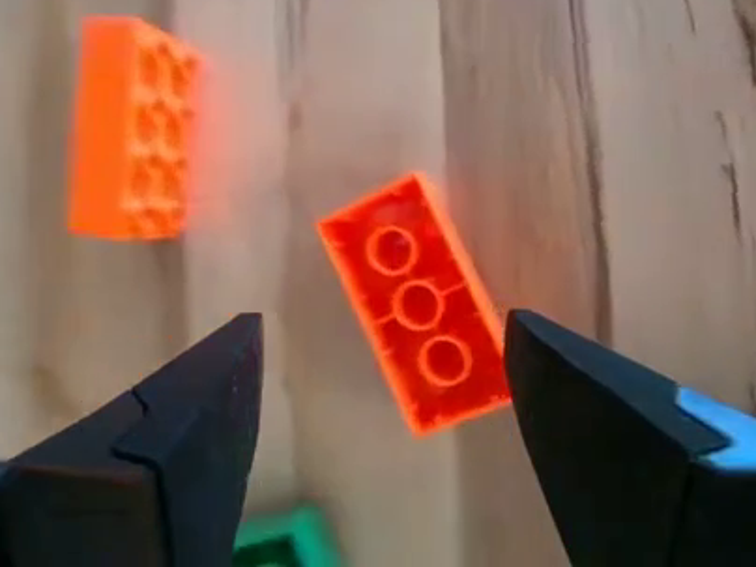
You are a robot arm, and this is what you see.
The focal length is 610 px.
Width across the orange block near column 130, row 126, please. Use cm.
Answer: ~3.9 centimeters
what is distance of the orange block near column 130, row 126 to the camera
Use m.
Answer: ~0.171 meters
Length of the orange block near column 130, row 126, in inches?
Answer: ~2.5 inches
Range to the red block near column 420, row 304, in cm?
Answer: ~15.9 centimeters
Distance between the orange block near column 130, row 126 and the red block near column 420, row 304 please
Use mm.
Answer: ~94 millimeters
